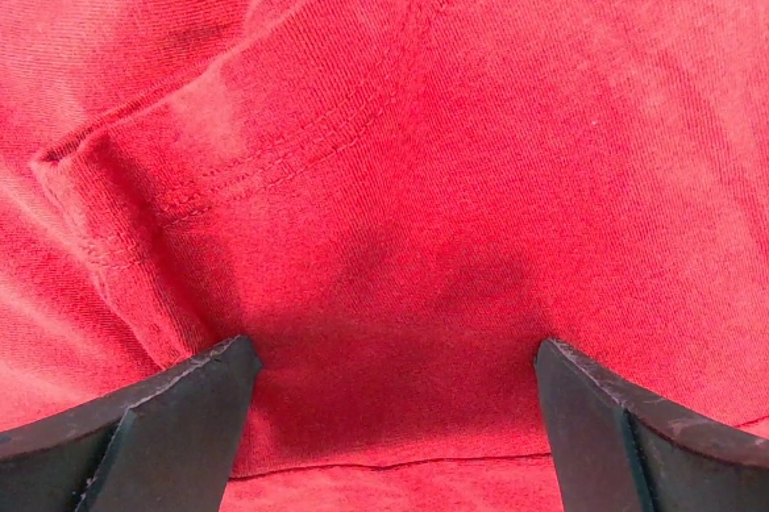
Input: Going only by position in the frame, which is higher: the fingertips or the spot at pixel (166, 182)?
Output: the spot at pixel (166, 182)
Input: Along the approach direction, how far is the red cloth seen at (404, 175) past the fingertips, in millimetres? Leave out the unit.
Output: 17
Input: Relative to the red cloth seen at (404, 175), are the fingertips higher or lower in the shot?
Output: lower
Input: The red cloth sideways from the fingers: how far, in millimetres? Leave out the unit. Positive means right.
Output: +4
